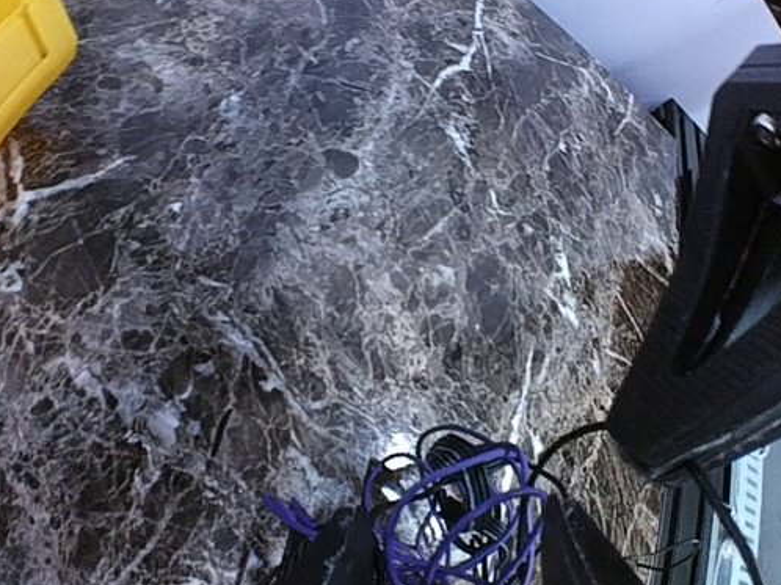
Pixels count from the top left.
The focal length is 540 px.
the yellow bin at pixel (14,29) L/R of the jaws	left
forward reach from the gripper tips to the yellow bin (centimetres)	7.4
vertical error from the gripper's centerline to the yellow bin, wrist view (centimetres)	up: 9.9
